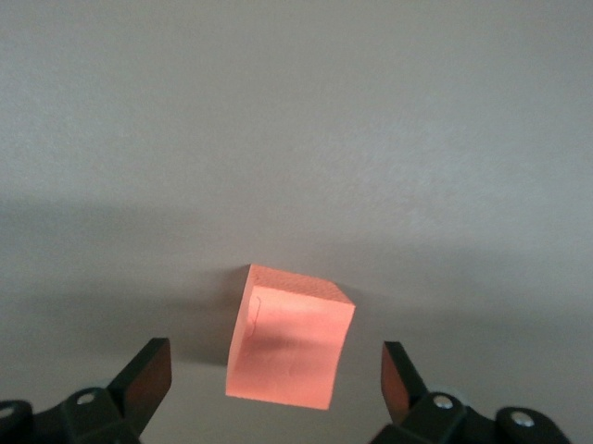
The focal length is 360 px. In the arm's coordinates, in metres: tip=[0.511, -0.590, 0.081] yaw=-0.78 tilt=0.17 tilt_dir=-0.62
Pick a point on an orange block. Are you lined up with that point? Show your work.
Orange block: pixel (295, 316)
Where the gripper would land: (271, 340)
Gap right in the picture ≈ 0.012 m
Gap up in the picture ≈ 0.012 m
Picture right, in the arm's axes = (cos(yaw), sin(yaw)) = (cos(-0.78), sin(-0.78)) = (0.711, -0.703)
Picture up, in the arm's axes = (-sin(yaw), cos(yaw)) = (0.703, 0.711)
Move = gap right × picture right + gap up × picture up = 0.012 × (0.711, -0.703) + 0.012 × (0.703, 0.711) = (0.017, 0.000) m
Goal = tip + move = (0.511, -0.590) + (0.017, 0.000) = (0.528, -0.590) m
Distance to move = √(0.017² + 0.000²) = 0.017 m
Lined up (within 0.02 m)? 0.017 < 0.02, so yes
